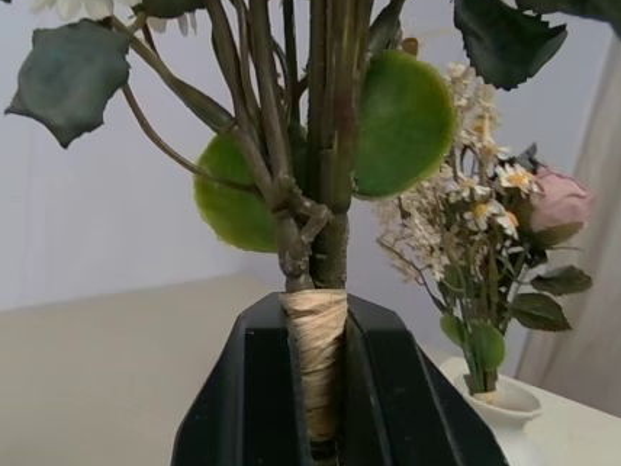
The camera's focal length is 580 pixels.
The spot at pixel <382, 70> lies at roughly 10.5 centimetres from the camera.
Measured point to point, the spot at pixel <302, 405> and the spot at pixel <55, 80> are 7.0 centimetres apart.
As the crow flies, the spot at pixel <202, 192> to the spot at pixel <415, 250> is 24.7 centimetres.
